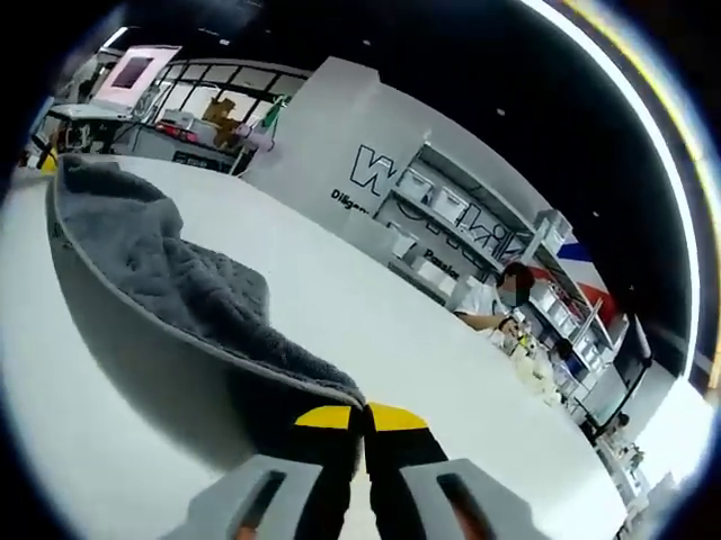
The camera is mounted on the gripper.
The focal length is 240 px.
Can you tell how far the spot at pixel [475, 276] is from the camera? 2690 millimetres
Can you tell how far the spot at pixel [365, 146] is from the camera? 2382 millimetres
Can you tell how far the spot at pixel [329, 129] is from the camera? 2288 millimetres
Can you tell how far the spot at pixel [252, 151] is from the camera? 2217 millimetres
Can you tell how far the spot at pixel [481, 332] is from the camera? 1142 millimetres
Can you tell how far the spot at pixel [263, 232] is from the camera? 523 millimetres
